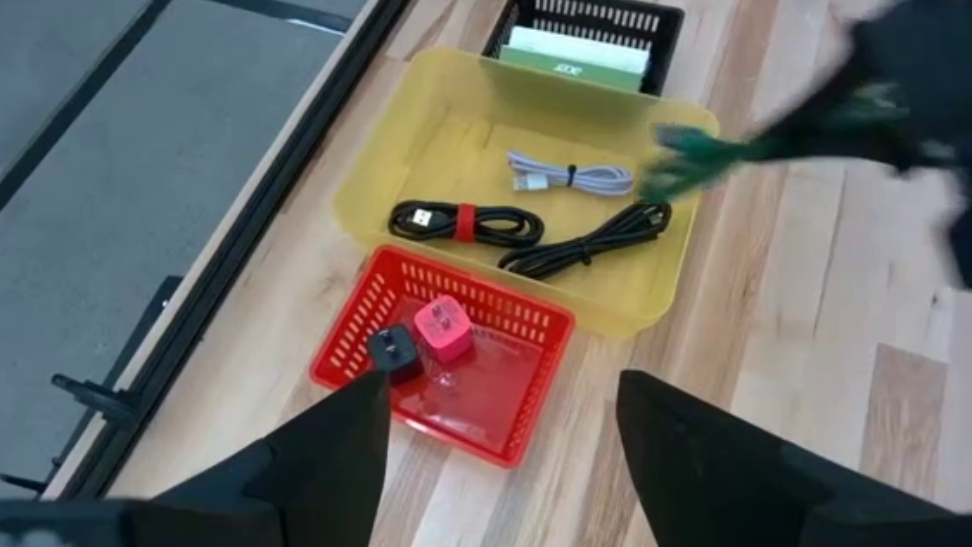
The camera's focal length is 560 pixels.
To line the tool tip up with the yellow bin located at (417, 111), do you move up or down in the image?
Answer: up
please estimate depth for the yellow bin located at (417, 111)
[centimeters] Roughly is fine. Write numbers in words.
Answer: fifty centimetres
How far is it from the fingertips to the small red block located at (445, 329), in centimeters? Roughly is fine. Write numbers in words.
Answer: twenty-nine centimetres
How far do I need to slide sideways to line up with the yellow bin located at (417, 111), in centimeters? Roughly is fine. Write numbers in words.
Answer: left: five centimetres
